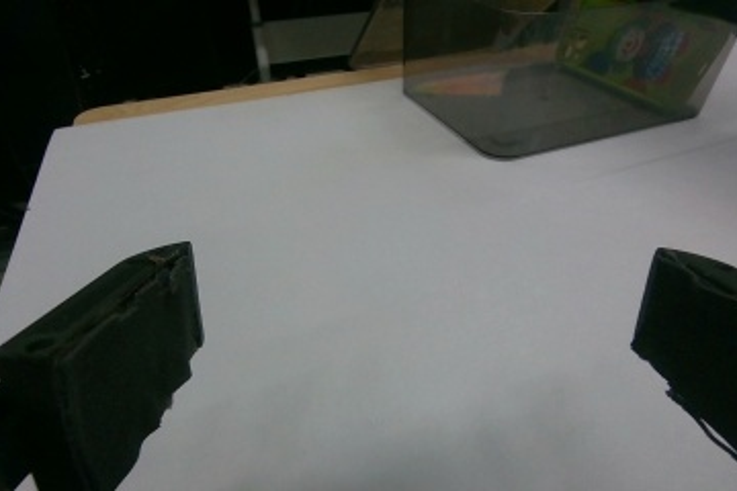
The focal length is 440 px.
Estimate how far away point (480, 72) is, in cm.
30.3
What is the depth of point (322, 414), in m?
0.169
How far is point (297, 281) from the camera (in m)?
0.225
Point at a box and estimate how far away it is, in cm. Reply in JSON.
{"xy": [516, 101], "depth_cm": 29.1}
